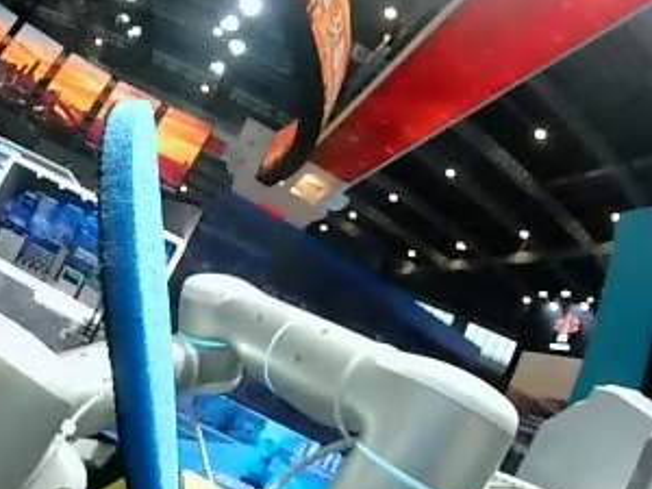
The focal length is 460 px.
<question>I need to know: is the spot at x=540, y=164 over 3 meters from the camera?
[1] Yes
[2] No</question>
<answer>1</answer>
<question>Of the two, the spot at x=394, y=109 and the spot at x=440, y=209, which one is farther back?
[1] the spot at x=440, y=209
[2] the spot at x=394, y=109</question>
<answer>1</answer>
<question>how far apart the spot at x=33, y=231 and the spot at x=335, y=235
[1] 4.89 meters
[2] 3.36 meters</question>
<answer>1</answer>
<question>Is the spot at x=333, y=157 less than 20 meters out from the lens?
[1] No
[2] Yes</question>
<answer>2</answer>
